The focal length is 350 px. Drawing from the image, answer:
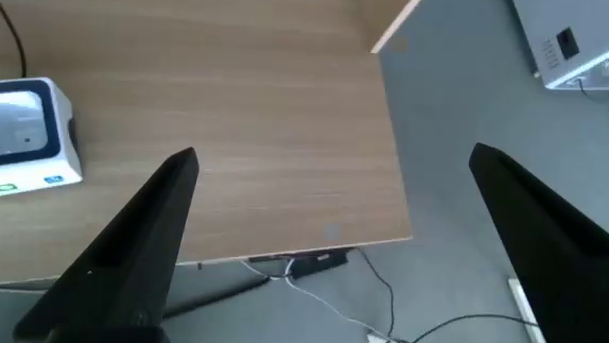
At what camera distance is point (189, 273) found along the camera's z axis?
1.101m

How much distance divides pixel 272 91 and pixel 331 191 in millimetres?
185

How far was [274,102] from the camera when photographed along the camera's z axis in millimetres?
551

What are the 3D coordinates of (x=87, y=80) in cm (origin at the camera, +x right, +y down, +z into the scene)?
(-29.4, -12.4, 46.8)

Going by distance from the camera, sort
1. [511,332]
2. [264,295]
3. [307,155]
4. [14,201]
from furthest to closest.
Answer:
1. [511,332]
2. [264,295]
3. [307,155]
4. [14,201]

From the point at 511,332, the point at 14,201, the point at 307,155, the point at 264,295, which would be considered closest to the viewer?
the point at 14,201

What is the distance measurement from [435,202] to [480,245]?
27.4 centimetres

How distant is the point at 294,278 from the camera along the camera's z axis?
3.908ft

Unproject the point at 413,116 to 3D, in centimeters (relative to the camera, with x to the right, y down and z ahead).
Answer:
(48.6, -24.7, 154.3)

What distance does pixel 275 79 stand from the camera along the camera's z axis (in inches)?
22.17

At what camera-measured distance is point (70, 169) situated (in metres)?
0.394

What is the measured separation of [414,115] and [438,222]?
48.2 centimetres

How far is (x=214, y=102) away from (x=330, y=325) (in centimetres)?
96.0

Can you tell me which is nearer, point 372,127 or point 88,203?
point 88,203

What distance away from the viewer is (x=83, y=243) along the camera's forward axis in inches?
16.23

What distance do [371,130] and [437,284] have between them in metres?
1.018

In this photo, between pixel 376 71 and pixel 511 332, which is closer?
pixel 376 71

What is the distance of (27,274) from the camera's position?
0.387 m

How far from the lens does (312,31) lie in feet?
2.028

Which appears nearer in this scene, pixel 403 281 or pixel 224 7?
pixel 224 7

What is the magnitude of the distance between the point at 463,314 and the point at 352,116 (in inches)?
45.66

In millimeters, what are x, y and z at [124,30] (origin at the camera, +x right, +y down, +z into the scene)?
(-263, -207, 506)

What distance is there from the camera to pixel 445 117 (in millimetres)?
1600
